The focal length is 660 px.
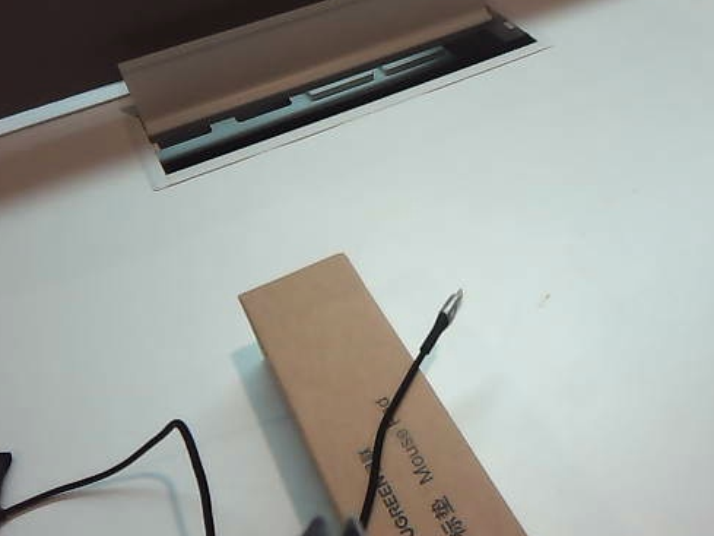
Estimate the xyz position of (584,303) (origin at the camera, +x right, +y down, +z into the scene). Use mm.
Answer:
(149, 23, 427)

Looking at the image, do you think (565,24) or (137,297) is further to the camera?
(565,24)

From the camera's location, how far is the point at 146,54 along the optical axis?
24.73 inches

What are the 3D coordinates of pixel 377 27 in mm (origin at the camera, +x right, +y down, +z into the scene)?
(21, -242, 666)

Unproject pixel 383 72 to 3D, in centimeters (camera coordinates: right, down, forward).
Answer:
(2.6, -19.0, 64.3)

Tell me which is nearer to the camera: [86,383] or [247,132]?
[86,383]

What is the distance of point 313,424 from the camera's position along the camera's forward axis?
317 mm

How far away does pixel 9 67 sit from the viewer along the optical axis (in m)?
0.587

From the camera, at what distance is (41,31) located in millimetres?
578

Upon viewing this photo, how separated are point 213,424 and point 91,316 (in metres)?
0.134

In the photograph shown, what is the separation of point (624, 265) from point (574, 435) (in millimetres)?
138

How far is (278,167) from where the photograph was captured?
560 mm

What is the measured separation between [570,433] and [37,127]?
545mm

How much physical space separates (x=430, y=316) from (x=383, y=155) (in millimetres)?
176

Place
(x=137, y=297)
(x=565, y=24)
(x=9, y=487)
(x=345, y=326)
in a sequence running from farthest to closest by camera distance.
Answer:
(x=565, y=24) > (x=137, y=297) > (x=9, y=487) > (x=345, y=326)

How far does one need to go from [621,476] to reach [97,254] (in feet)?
1.289

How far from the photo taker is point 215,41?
24.00 inches

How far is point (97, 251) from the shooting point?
1.689 feet

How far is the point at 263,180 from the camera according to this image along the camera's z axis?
21.70 inches

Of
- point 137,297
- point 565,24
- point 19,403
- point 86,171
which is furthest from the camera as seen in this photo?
point 565,24

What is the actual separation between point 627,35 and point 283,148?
0.356m

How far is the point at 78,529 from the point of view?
36.7 centimetres
